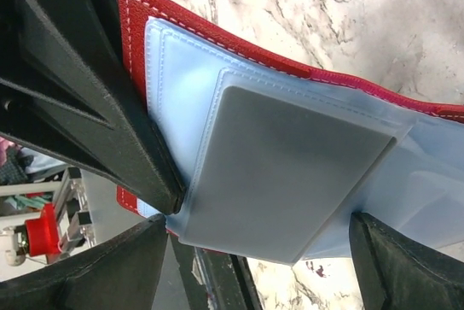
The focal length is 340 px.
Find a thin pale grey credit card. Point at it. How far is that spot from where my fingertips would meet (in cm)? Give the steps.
Where the fingertips would meet: at (262, 221), depth ≈ 14.9 cm
Thin pale grey credit card: at (283, 162), depth ≈ 10.8 cm
Ahead = object depth − fingertip depth = 10.8 − 14.9 = -4.1 cm
Right of the fingertips ≈ 0.8 cm
Down from the fingertips ≈ -2.4 cm
Total distance = √(ahead² + right² + down²) = √((-4.1)² + 0.8² + (-2.4)²) = 4.8 cm
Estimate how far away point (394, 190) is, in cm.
12.8
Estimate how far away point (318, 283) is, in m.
0.275
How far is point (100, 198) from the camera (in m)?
0.709
